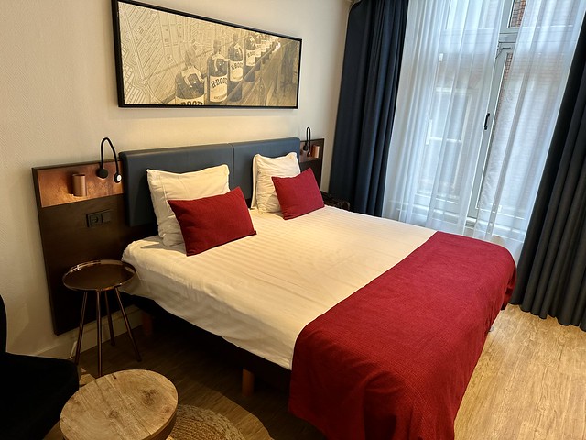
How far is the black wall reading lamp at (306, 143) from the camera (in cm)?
370.7
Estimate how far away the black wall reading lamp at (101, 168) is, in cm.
208.6
